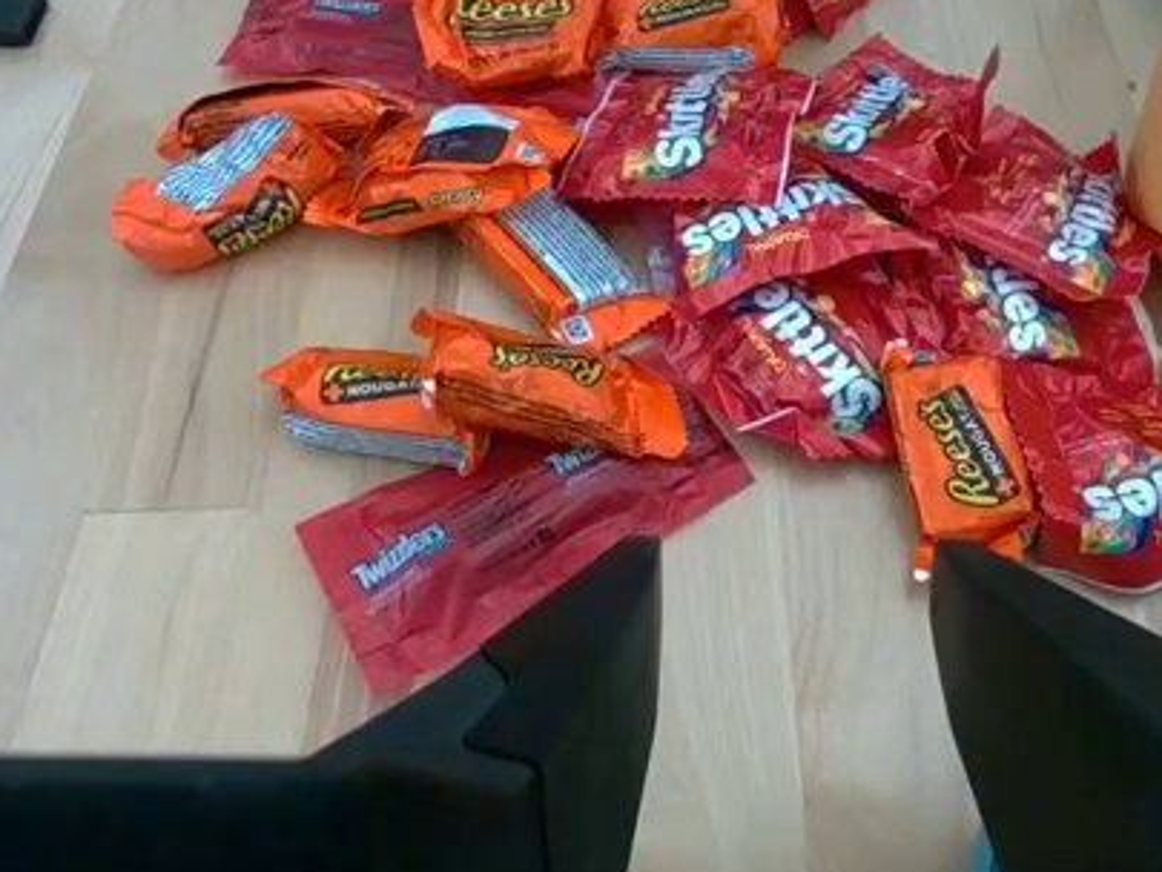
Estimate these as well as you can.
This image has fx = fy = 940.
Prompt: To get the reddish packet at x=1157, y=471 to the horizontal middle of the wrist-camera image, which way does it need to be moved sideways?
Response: left

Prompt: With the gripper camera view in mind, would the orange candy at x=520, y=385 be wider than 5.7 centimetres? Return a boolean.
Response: false

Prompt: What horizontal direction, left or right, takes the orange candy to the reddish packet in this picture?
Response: right

